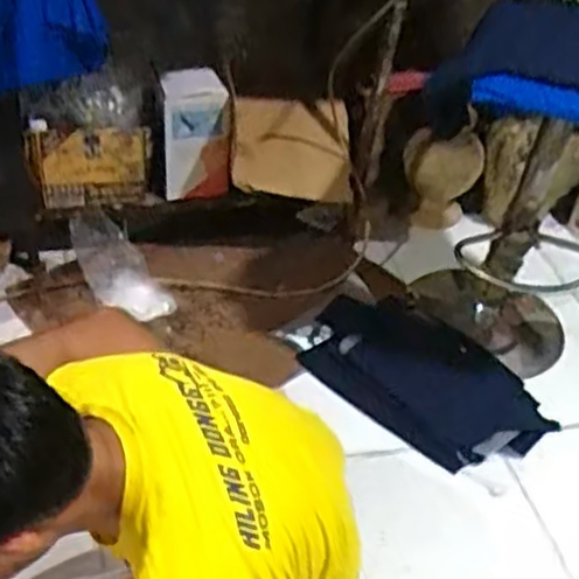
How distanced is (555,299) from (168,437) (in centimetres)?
144.1

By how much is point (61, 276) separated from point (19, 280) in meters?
0.10

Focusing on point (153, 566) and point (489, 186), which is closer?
point (153, 566)

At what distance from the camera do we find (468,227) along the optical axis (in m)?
2.26

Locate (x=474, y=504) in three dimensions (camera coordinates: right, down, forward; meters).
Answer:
(0.352, 0.412, 1.536)

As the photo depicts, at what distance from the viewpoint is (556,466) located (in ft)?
5.36

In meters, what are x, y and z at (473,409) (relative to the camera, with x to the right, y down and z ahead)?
(0.387, 0.254, 1.720)

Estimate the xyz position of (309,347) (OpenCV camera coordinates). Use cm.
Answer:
(4.4, 12.9, 178.1)

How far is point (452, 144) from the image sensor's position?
2113mm

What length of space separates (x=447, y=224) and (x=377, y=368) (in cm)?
64.5

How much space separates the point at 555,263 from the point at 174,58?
1051 mm

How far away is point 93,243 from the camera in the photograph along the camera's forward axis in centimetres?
177.2

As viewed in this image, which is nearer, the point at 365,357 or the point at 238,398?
the point at 238,398

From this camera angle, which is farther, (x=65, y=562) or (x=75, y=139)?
(x=75, y=139)

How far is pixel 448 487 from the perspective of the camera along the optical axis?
5.117ft

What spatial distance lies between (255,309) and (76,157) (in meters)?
0.53

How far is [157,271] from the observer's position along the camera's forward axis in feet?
6.71

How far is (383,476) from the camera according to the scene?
1.55 metres

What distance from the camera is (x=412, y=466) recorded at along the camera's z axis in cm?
158.3

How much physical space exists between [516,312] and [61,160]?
112.6 centimetres

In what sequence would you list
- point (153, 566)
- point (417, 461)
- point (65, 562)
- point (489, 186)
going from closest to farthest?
1. point (153, 566)
2. point (65, 562)
3. point (417, 461)
4. point (489, 186)

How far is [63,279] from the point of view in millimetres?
1871

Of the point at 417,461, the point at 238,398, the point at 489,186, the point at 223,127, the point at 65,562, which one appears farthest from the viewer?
the point at 489,186
